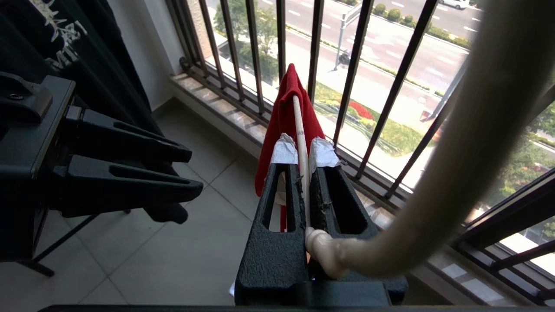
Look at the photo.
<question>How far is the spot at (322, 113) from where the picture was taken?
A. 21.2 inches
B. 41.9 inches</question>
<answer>B</answer>
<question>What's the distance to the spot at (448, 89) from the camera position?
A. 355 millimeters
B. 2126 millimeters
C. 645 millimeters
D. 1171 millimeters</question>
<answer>C</answer>
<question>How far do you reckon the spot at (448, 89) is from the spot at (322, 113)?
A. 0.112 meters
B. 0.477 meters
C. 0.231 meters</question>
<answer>B</answer>
